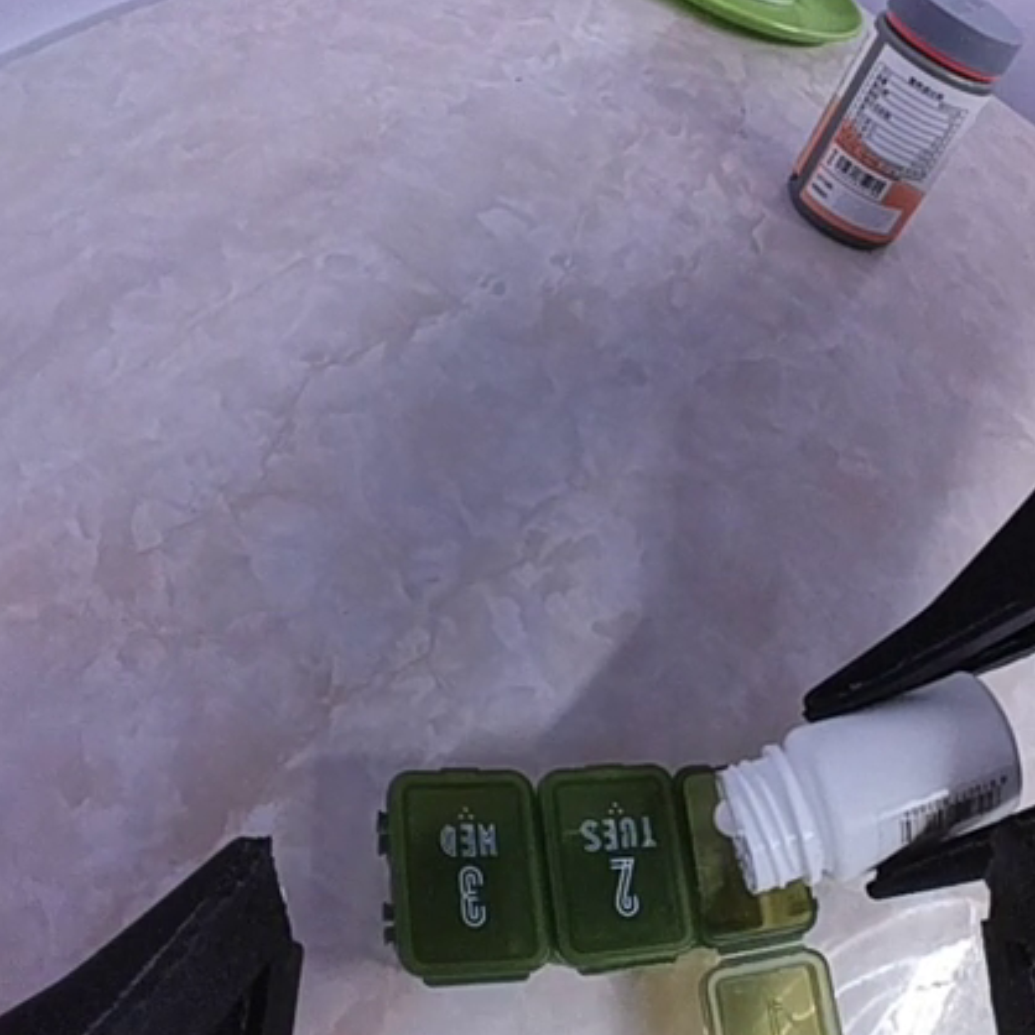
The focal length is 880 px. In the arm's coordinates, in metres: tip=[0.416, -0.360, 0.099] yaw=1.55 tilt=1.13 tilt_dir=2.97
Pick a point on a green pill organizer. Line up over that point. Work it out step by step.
Green pill organizer: at (600, 872)
Where the gripper would land: (530, 939)
Gap right in the picture: about 0.013 m
Gap up in the picture: about 0.014 m
Picture right, in the arm's axes = (cos(yaw), sin(yaw)) = (cos(1.55), sin(1.55)) = (0.021, 1.000)
Picture up, in the arm's axes = (-sin(yaw), cos(yaw)) = (-1.000, 0.021)
Move = gap right * picture right + gap up * picture up = 0.013 * (0.021, 1.000) + 0.014 * (-1.000, 0.021) = (-0.014, 0.013) m
Goal = tip + move = (0.416, -0.360) + (-0.014, 0.013) = (0.402, -0.347) m
Length of the move = sqrt((-0.014)^2 + 0.013^2) = 0.019 m
Lined up before the move (within 0.02 m)? 0.019 < 0.02, so yes
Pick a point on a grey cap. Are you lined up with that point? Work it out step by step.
Grey cap: at (947, 18)
Where the gripper would land: (530, 939)
Gap right in the picture: about 0.113 m
Gap up in the picture: about 0.263 m
Picture right, in the arm's axes = (cos(yaw), sin(yaw)) = (cos(1.55), sin(1.55)) = (0.021, 1.000)
Picture up, in the arm's axes = (-sin(yaw), cos(yaw)) = (-1.000, 0.021)
Move = gap right * picture right + gap up * picture up = 0.113 * (0.021, 1.000) + 0.263 * (-1.000, 0.021) = (-0.261, 0.119) m
Goal = tip + move = (0.416, -0.360) + (-0.261, 0.119) = (0.155, -0.241) m
Length of the move = sqrt((-0.261)^2 + 0.119^2) = 0.287 m
Lined up (within 0.02 m)? 0.287 >= 0.02, so no
